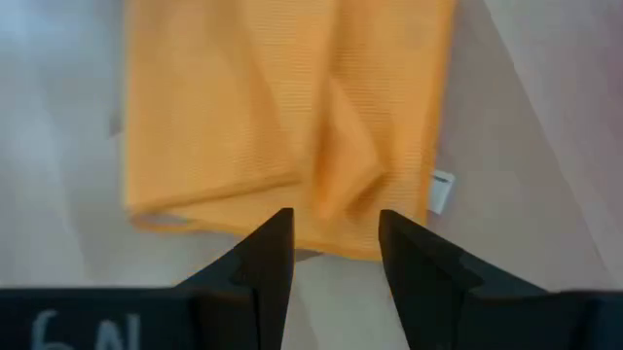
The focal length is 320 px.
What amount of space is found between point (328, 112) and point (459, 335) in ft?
0.368

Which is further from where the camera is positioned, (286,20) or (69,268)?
(69,268)

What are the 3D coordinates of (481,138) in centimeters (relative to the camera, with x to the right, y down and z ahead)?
(8.3, -1.8, 15.4)

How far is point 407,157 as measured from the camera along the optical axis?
0.150 metres

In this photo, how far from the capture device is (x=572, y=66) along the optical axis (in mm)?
146

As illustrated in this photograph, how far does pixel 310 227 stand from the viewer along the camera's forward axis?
157mm

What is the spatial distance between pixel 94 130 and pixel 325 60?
0.166 metres

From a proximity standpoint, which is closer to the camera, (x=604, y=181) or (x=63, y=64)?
(x=604, y=181)

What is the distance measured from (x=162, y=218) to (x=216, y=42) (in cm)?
11.0

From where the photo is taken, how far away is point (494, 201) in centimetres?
15.1

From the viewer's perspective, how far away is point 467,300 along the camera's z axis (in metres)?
0.062

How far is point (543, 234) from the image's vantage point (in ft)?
0.479

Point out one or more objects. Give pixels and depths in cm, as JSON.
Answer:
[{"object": "white tag", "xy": [440, 190], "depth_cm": 15.8}]

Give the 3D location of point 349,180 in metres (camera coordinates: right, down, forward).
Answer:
(0.018, 0.002, 0.148)

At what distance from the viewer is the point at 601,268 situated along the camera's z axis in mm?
140

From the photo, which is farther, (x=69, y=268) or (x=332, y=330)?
(x=69, y=268)

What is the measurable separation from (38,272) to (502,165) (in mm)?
301

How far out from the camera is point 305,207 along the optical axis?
6.19 inches
